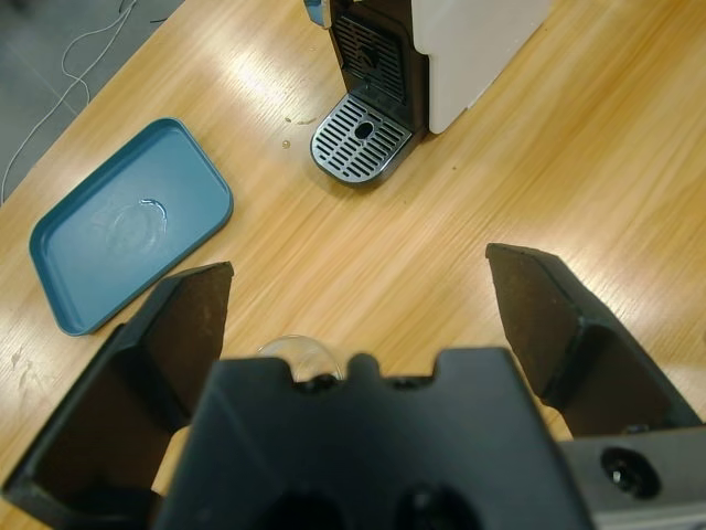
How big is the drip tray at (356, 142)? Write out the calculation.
Actual span ≈ 7.6 cm
Opposite edges: (336, 178), (378, 112)
Span in the image = √((378 - 336)² + (178 - 112)²) = 78 px
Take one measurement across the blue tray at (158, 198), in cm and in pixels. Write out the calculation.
Actual span ≈ 24.1 cm
Opposite edges: (45, 290), (207, 158)
Span in the image = √((207 - 45)² + (290 - 158)²) = 209 px
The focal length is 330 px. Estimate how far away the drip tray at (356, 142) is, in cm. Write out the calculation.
Distance = focal length × actual span / span in the image = 330 × 7.6 / 78 = 32.2 cm
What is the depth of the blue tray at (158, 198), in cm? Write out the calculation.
Distance = focal length × actual span / span in the image = 330 × 24.1 / 209 = 38.1 cm
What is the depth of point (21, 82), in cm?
169.5
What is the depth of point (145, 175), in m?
0.382
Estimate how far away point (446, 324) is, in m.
0.285
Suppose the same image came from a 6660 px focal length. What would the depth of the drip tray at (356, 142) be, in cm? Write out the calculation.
Distance = focal length × actual span / span in the image = 6660 × 7.6 / 78 = 648.9 cm
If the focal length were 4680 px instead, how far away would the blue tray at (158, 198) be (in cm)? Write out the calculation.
Distance = focal length × actual span / span in the image = 4680 × 24.1 / 209 = 539.7 cm
